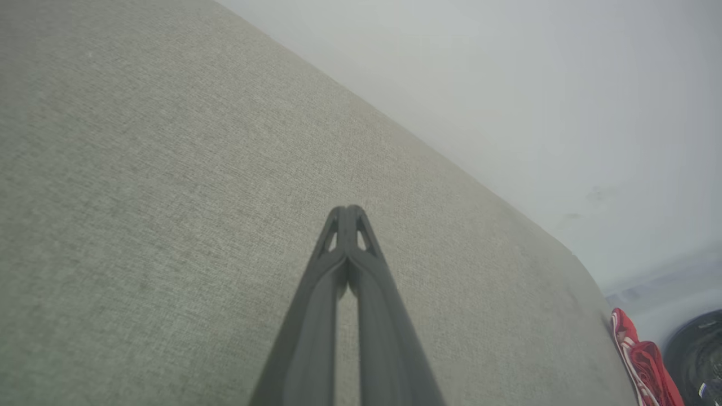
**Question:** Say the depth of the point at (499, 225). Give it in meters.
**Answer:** It's roughly 0.415 m from the lens.

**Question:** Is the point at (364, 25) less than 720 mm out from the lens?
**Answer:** Yes.

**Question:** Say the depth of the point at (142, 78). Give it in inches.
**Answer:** 8.0 in.

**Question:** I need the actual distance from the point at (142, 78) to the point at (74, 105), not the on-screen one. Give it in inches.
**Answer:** It comes to 2.2 in.

